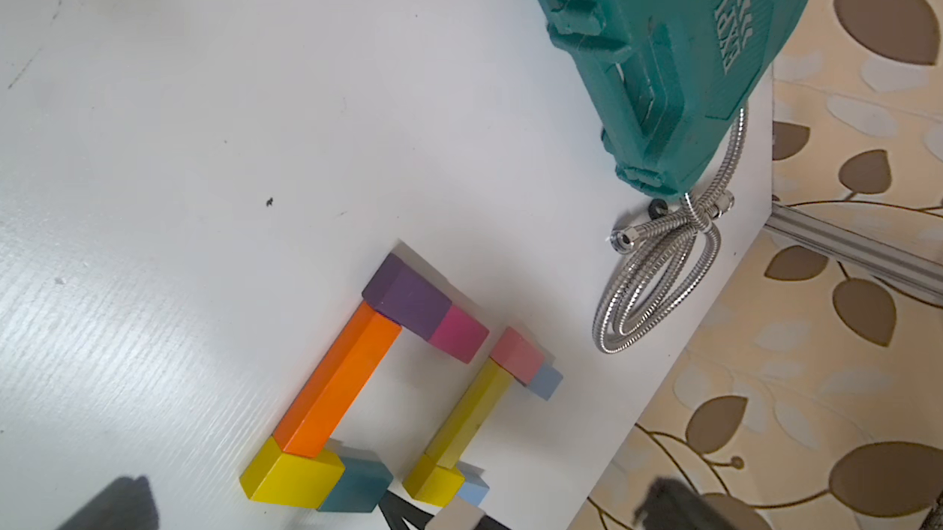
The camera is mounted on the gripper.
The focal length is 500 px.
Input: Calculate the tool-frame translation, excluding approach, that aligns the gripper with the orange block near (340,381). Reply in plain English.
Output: Go 3.3 cm left and 11.6 cm down.
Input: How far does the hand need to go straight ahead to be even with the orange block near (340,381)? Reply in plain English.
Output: Around 15.2 cm forward.
